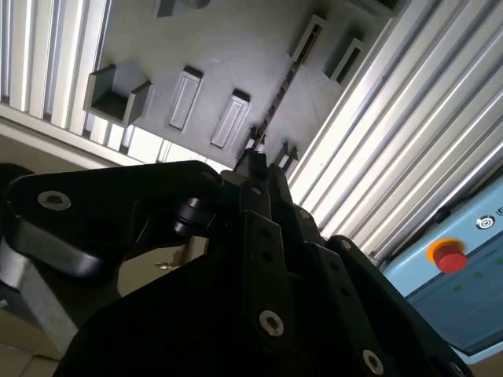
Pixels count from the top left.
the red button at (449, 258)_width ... 1 inch
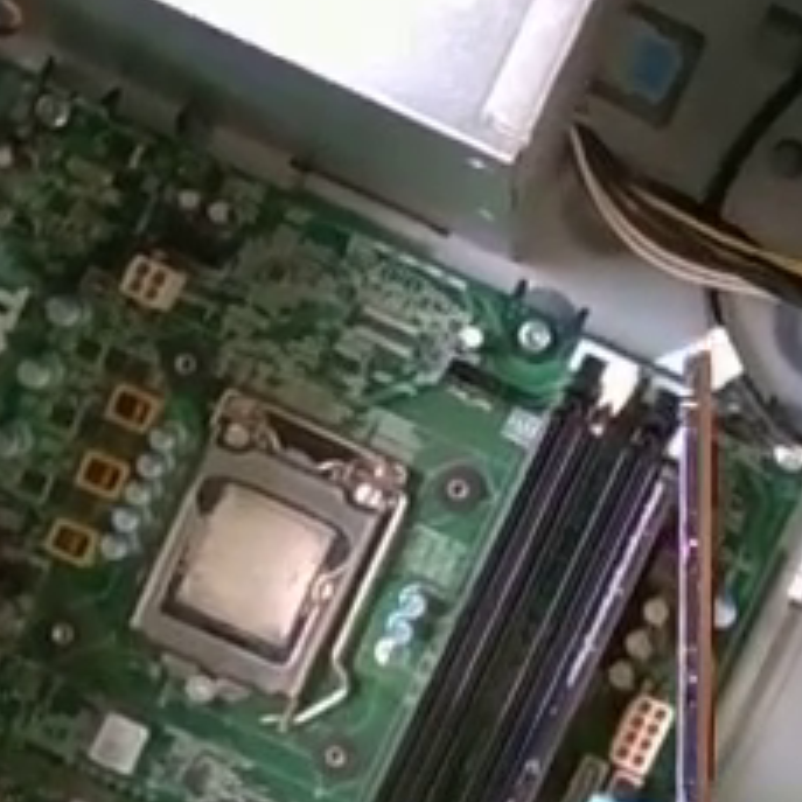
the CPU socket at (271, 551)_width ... 2 inches
